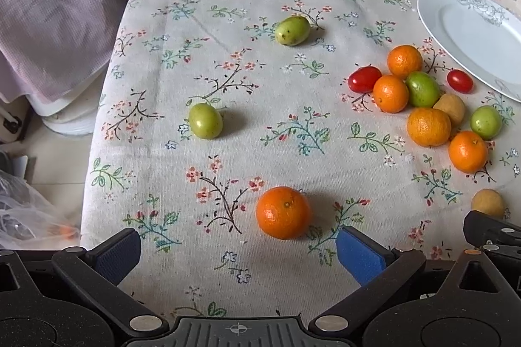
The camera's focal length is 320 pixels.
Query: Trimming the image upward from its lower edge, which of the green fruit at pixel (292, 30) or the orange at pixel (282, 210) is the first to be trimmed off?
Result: The orange.
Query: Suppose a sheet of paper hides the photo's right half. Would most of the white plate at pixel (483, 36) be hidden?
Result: Yes.
